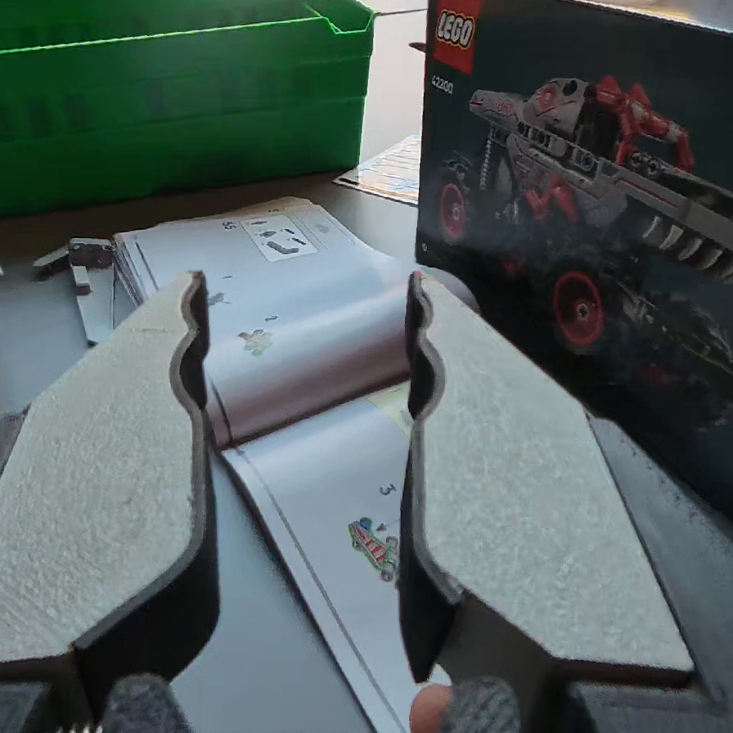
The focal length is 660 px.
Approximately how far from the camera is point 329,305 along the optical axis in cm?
29.4

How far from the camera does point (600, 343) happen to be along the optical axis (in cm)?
25.7

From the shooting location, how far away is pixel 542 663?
0.216 feet

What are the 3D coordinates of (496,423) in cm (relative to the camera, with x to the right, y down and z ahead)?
(1.8, 0.8, 9.5)

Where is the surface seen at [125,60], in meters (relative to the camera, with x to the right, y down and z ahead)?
(-0.142, -0.179, 0.365)

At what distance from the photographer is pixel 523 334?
0.298 m

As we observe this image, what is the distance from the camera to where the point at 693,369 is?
22.2 cm

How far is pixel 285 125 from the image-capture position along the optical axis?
16.79 inches

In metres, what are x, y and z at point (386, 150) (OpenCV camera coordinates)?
(0.013, -0.164, 0.492)

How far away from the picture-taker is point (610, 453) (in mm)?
92

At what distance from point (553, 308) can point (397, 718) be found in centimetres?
16.4

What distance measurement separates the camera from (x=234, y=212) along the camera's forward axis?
40.6cm

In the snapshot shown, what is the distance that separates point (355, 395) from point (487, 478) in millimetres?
190

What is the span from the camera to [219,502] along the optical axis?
0.766 feet
